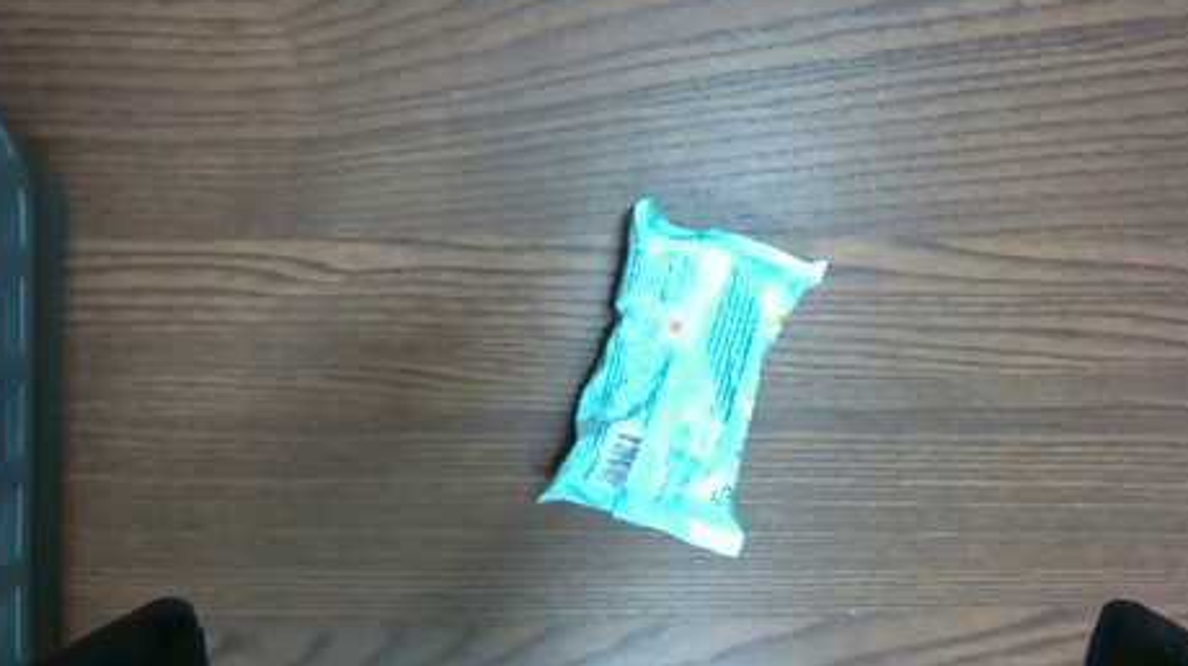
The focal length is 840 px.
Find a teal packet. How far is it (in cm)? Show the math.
Pixel: (711, 287)
Endpoints: (640, 523), (733, 236)
Span in pixels = √((733 − 640)² + (523 − 236)²) = 302 px
True span ≈ 12.0 cm
Distance = focal length × true span / span in pixels = 840 × 12.0 / 302 = 33.4 cm
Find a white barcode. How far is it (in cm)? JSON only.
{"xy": [623, 450], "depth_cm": 32.9}
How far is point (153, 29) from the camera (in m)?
0.334
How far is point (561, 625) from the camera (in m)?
0.358
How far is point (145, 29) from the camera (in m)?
0.334
